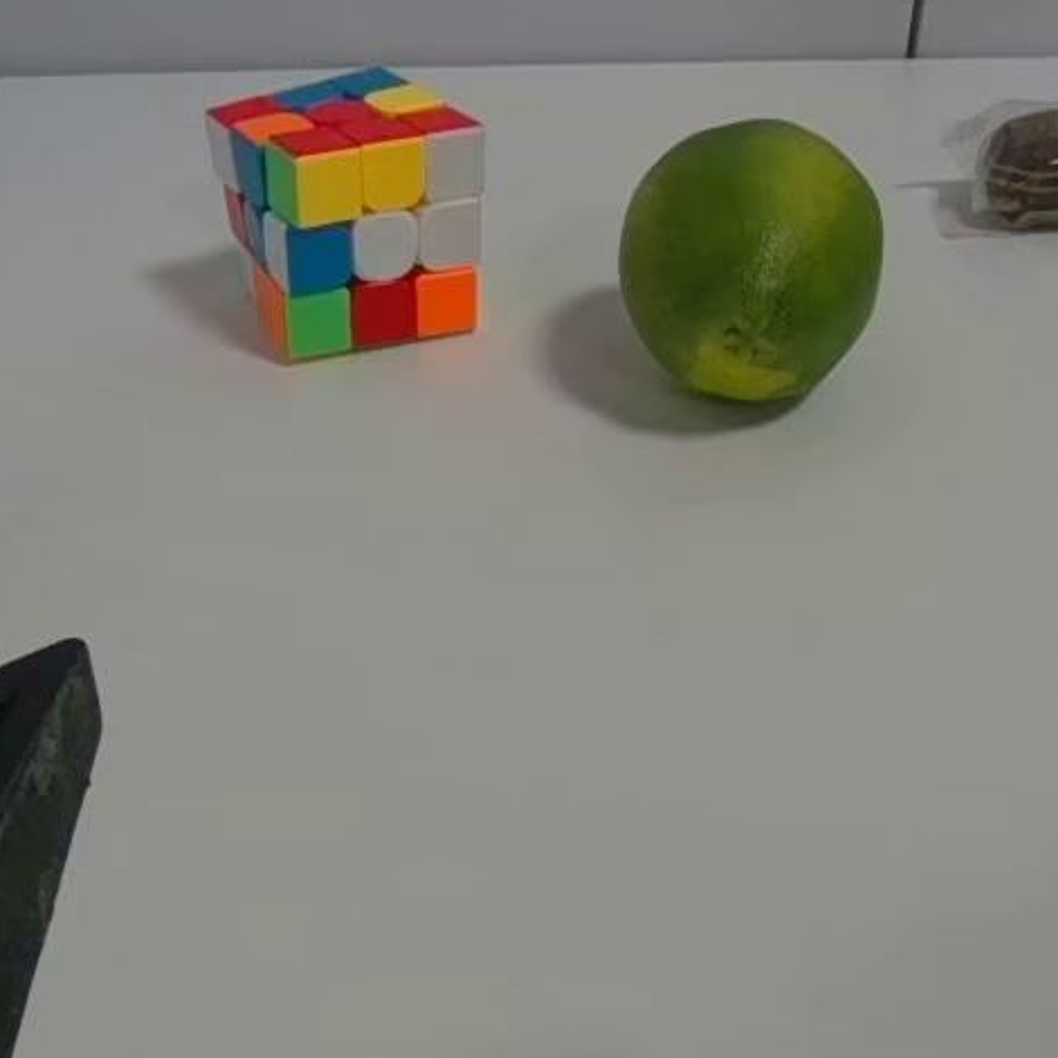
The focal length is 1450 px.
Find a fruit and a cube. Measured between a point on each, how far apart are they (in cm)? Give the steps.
Fruit: pixel (751, 241), depth ≈ 33.1 cm
Cube: pixel (342, 158), depth ≈ 36.8 cm
Difference in the image plane ≈ 10.3 cm
Depth difference = 36.8 − 33.1 = 3.7 cm
Distance = √(difference in the image plane² + depth difference²) = √(10.3² + 3.7²) = 10.9 cm
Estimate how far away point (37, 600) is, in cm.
31.9
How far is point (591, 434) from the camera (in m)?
0.37
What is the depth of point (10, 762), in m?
0.10
